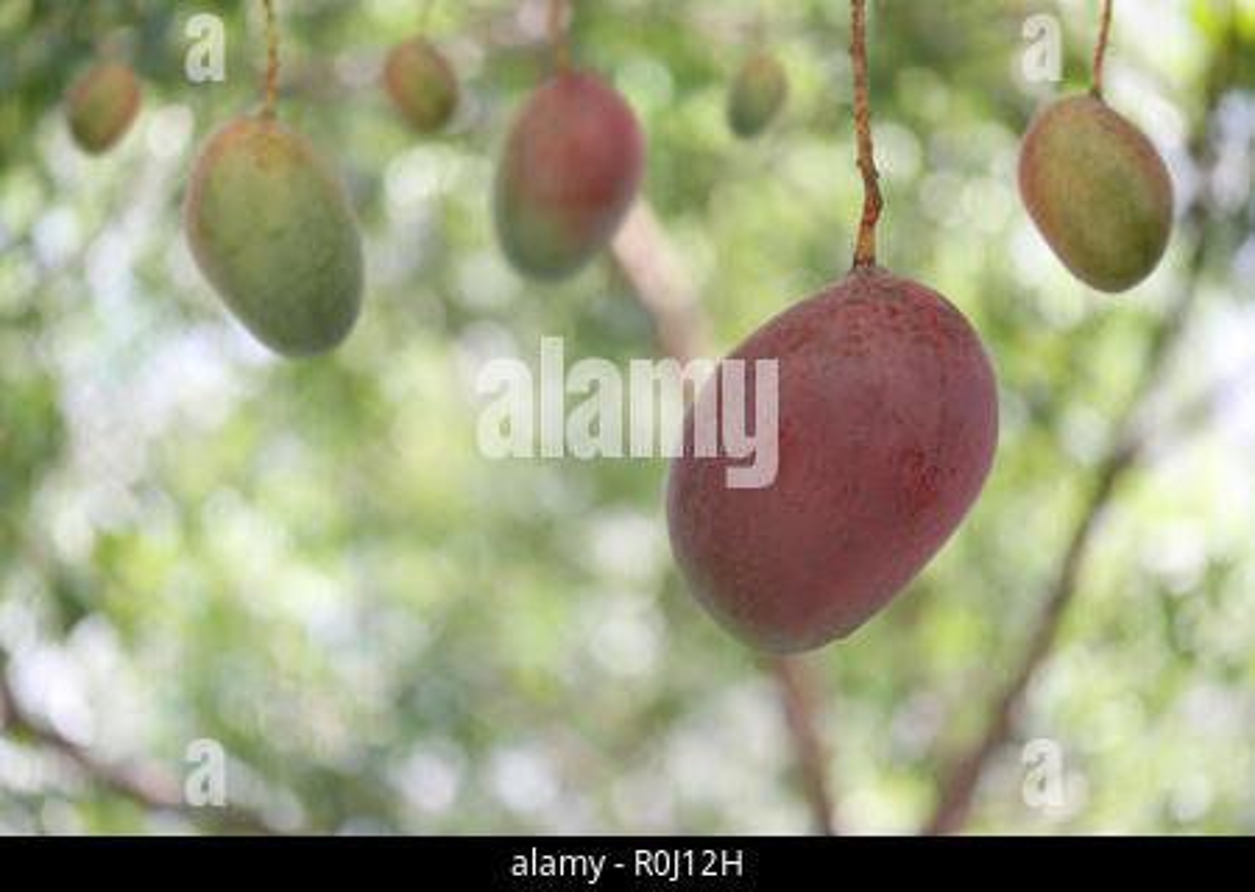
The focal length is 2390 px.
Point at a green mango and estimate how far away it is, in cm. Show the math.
Location: (277, 235)
Endpoints: (230, 124), (324, 352)
Size in the image = sqrt((324 - 230)**2 + (352 - 124)**2) = 247 px
Actual size ~ 9.7 cm
Distance = focal length * actual size / size in the image = 2390 * 9.7 / 247 = 93.9 cm
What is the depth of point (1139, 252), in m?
0.855
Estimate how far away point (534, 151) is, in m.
1.151
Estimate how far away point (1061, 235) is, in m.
0.865
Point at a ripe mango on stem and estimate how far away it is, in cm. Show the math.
Location: (838, 464)
Endpoints: (732, 631), (944, 299)
Size in the image = sqrt((944 - 732)**2 + (631 - 299)**2) = 394 px
Actual size ~ 12.9 cm
Distance = focal length * actual size / size in the image = 2390 * 12.9 / 394 = 78.3 cm
